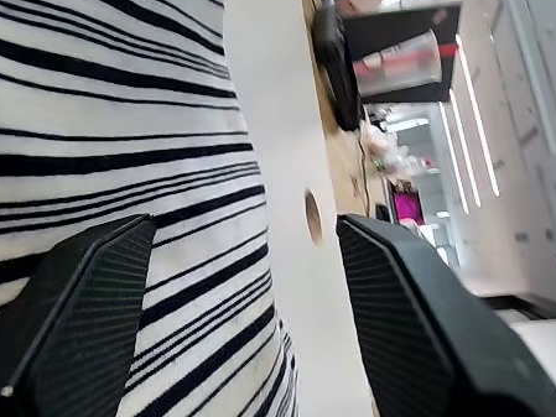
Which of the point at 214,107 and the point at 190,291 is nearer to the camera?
the point at 190,291

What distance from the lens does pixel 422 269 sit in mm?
70

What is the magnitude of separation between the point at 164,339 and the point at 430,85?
926mm

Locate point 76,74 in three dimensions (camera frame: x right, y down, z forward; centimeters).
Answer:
(-5.7, -3.8, 10.2)

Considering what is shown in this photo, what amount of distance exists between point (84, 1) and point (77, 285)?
90 mm

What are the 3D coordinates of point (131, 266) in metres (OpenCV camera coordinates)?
(-0.034, 0.014, 0.086)

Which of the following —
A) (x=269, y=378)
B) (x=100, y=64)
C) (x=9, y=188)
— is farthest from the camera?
(x=269, y=378)

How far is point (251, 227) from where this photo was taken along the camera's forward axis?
0.181m

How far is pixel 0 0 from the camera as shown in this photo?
0.278 ft

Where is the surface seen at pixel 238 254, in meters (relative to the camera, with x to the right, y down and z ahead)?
(-0.017, 0.020, 0.163)

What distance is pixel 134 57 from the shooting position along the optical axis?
0.408 feet

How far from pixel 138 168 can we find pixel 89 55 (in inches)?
1.41

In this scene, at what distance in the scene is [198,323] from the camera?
128 mm

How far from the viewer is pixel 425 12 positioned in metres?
0.719

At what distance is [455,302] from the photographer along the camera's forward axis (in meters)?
0.063

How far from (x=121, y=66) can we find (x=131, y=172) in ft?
0.117

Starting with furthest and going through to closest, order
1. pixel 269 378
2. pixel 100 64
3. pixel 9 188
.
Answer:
pixel 269 378, pixel 100 64, pixel 9 188

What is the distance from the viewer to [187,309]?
12.5cm

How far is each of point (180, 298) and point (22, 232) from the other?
0.178 feet

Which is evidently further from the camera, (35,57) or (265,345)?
(265,345)

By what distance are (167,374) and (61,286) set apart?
0.058 meters

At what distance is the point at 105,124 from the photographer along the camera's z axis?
0.353 feet
